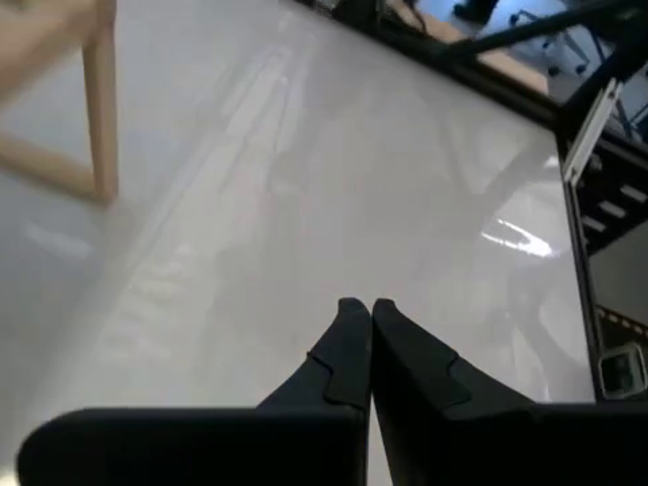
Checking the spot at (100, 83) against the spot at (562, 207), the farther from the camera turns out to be the spot at (562, 207).
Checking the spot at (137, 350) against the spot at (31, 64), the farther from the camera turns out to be the spot at (137, 350).
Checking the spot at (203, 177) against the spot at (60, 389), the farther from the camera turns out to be the spot at (203, 177).
